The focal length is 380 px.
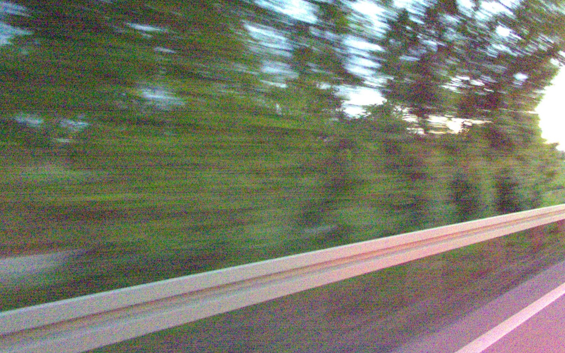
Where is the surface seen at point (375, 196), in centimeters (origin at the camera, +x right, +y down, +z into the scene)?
(188, 38, 743)

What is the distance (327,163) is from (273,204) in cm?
191

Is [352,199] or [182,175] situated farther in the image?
[352,199]

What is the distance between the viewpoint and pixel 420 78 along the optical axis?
26.1ft

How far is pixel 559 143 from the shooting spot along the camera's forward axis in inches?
550

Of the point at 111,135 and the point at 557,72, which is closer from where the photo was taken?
the point at 111,135

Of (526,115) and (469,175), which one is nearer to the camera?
(469,175)

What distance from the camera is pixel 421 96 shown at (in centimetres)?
794

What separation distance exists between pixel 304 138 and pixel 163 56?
9.84ft

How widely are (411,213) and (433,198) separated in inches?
23.2

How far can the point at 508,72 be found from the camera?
12.5m

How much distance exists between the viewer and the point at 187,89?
189 inches

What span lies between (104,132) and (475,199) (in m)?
8.76

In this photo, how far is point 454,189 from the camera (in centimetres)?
937

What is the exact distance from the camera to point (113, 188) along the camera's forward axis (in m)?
4.34

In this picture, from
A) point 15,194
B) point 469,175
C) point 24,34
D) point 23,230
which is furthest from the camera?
point 469,175

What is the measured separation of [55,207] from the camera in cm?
406

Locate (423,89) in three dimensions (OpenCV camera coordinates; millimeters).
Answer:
(3191, -1887, 8210)

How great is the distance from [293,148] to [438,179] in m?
4.05

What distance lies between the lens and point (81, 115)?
4.24m

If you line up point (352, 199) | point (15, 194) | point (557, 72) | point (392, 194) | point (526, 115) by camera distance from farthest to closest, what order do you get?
point (526, 115) > point (557, 72) > point (392, 194) > point (352, 199) > point (15, 194)

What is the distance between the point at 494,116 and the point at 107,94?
12375mm

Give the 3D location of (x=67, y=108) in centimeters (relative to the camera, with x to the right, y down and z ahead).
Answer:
(-267, -82, 488)
